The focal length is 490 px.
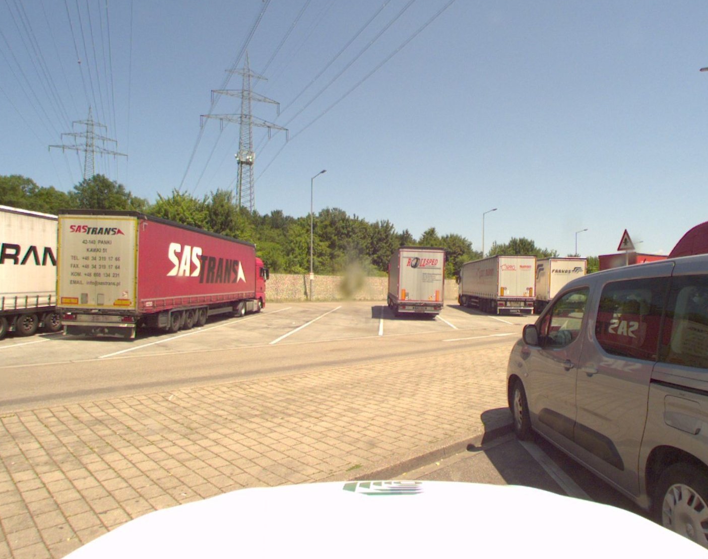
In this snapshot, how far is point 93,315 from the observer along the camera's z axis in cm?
1559

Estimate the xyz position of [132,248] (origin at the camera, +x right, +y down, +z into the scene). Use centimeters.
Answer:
(-664, -93, 1514)

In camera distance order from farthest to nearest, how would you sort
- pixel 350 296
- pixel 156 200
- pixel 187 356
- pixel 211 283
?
pixel 350 296
pixel 156 200
pixel 211 283
pixel 187 356

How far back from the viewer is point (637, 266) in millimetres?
3168

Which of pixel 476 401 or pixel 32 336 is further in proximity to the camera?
pixel 32 336

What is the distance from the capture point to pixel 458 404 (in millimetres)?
6269

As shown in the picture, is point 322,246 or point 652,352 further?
point 322,246

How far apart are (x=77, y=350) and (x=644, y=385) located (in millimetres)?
14562

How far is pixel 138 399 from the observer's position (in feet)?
21.4

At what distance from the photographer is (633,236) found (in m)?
16.2

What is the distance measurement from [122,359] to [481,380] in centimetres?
888

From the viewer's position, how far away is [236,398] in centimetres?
660

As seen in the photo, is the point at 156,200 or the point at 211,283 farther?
the point at 156,200

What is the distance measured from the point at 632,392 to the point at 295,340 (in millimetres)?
14589

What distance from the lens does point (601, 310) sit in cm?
344

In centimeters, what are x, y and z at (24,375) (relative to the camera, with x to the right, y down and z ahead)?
(-638, 186, 976)

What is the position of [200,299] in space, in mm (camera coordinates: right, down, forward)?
(-6317, 851, 20612)

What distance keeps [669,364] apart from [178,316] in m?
18.0

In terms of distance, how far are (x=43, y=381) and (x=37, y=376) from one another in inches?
27.6

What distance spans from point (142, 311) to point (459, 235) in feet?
207

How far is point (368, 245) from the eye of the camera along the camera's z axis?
5889 centimetres

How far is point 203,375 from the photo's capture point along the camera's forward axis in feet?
30.6

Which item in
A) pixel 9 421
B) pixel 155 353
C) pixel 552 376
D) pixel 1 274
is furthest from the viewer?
pixel 1 274
